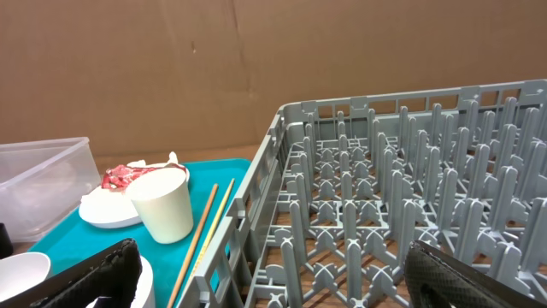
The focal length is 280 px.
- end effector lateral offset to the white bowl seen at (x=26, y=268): left by 296 millimetres
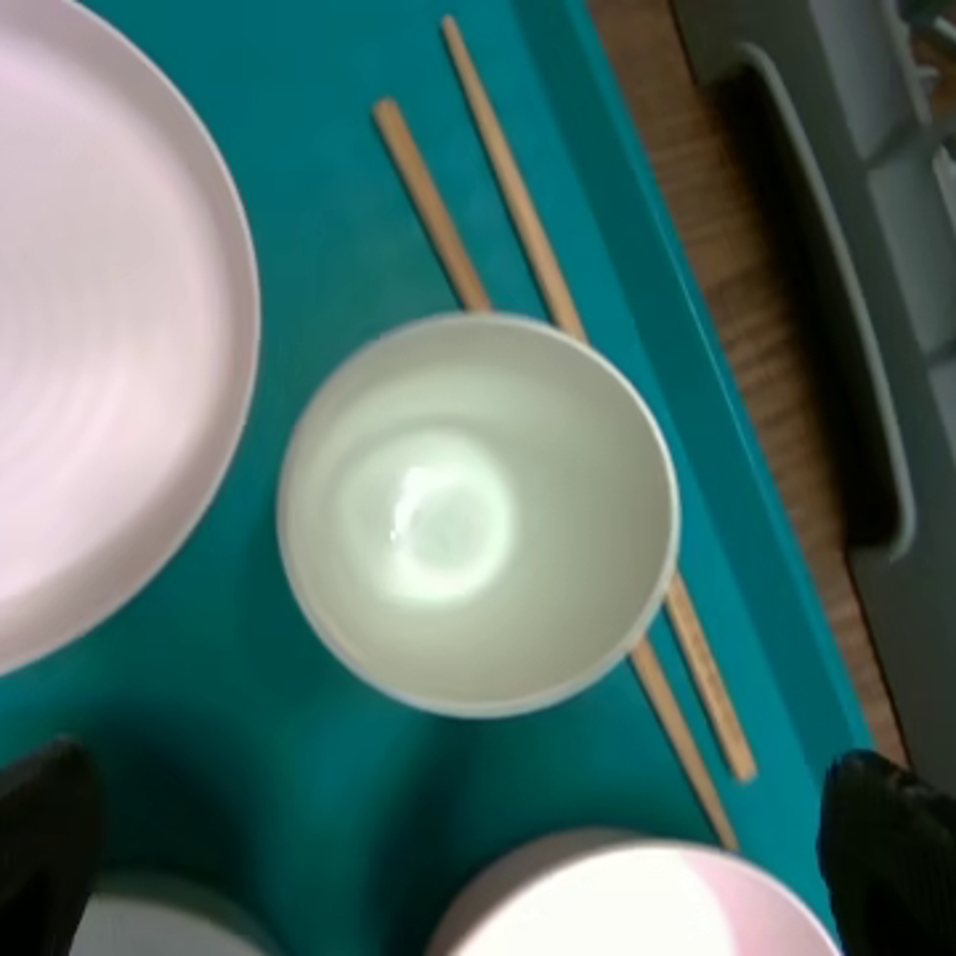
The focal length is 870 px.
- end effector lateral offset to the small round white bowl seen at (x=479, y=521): right by 3 millimetres
